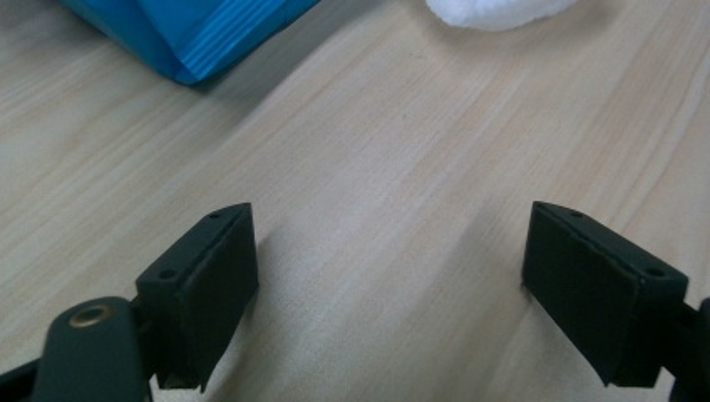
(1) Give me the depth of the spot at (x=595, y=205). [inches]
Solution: 4.7 inches
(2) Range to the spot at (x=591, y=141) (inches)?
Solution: 5.1 inches
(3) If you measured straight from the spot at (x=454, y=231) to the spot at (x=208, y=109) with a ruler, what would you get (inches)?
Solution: 3.8 inches
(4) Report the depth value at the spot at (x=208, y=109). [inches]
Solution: 5.2 inches
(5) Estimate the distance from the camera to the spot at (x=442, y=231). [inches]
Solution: 4.5 inches
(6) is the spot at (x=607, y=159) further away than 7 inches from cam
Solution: No
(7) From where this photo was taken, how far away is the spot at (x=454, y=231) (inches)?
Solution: 4.5 inches
